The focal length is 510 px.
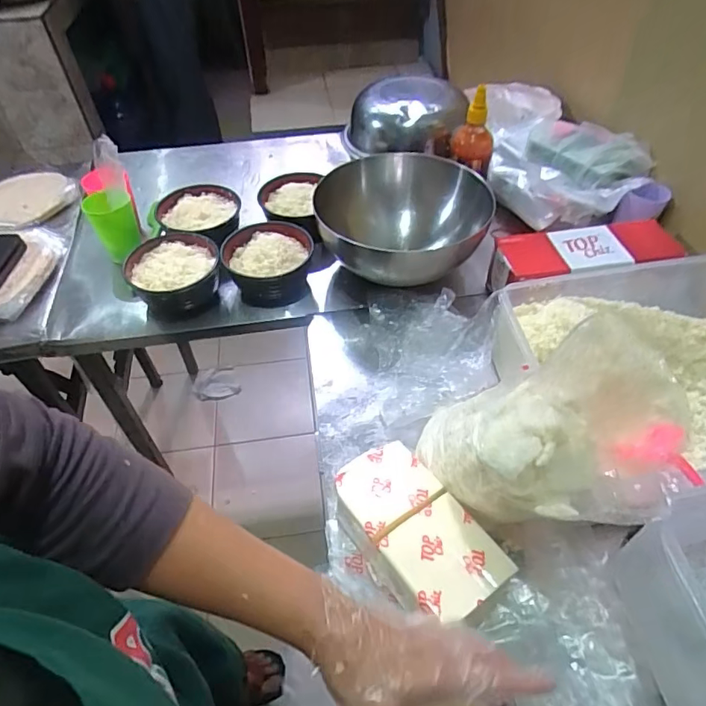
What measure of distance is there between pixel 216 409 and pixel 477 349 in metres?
1.086

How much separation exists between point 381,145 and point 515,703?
900mm

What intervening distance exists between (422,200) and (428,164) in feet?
0.189

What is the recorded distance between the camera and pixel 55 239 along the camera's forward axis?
94.0cm

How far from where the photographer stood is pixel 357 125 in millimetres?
1015

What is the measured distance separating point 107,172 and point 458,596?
79.6 centimetres

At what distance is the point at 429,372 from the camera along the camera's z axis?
668mm

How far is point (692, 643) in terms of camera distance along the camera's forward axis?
447 mm

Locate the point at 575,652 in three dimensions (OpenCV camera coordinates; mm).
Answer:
(208, 279, 472)

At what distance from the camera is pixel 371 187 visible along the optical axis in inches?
34.06

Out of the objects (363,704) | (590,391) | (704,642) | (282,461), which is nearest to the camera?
(363,704)

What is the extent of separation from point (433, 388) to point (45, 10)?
1.652m

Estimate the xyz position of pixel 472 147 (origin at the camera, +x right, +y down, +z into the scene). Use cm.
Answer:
(20.9, -36.2, 88.9)

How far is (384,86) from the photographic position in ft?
3.176

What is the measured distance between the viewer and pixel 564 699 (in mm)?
447

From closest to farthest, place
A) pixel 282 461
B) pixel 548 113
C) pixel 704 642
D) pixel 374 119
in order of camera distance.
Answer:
pixel 704 642
pixel 374 119
pixel 548 113
pixel 282 461

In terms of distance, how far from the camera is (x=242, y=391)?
159.6 centimetres

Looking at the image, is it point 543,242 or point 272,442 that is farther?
point 272,442

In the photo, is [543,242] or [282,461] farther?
[282,461]

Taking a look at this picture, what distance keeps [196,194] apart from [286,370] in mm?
790

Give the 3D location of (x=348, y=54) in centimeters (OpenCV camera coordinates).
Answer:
(-2.0, -122.1, 206.6)

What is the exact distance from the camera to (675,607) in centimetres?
46.7

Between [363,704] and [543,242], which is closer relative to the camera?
[363,704]
